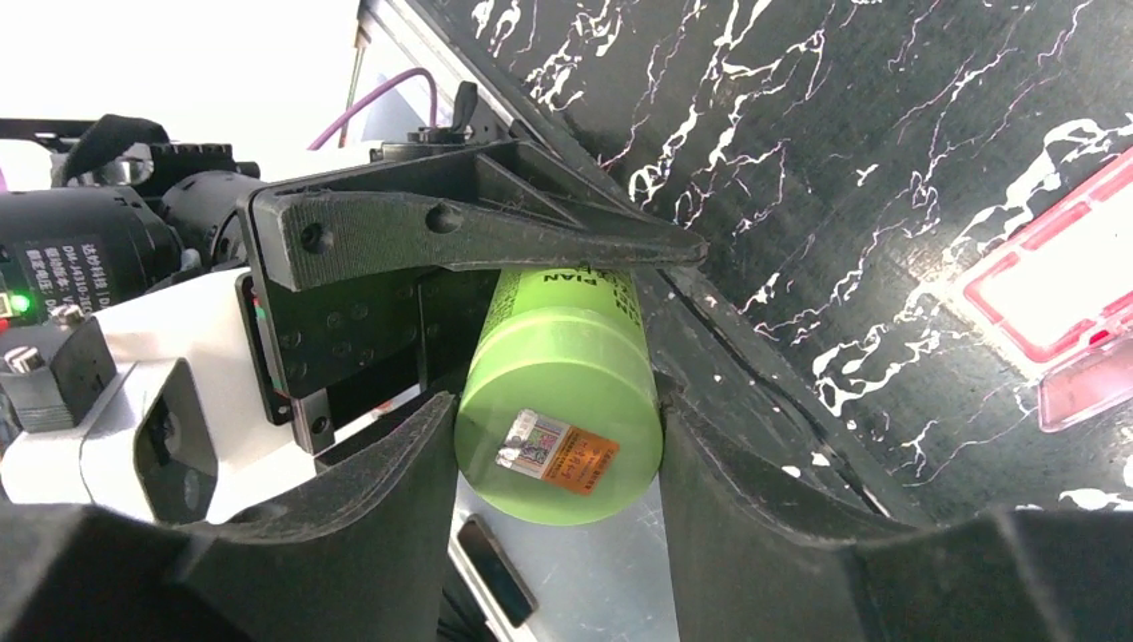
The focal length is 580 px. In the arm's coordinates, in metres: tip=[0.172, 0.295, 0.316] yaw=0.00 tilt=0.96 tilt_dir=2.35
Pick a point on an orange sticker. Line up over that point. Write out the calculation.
Orange sticker: at (584, 455)
Spot straight below the gripper: (901, 270)
Offset right in the picture ≈ 0.017 m, ignoring height (the point only appears left of the landing spot because of the viewpoint)
Offset up in the picture ≈ -0.006 m
Picture right, in the arm's axes = (cos(yaw), sin(yaw)) = (cos(0.00), sin(0.00)) = (1.000, 0.000)
Picture up, in the arm's axes = (-sin(yaw), cos(yaw)) = (0.000, 1.000)
Move = offset right × picture right + offset up × picture up = 0.017 × (1.000, 0.000) + (-0.006) × (0.000, 1.000) = (0.017, -0.006) m
Target = tip + move = (0.172, 0.295) + (0.017, -0.006) = (0.189, 0.289) m
Length of the move = √(0.017² + (-0.006)²) = 0.018 m
Lined up before the move (within 0.02 m)? 0.018 < 0.02, so yes
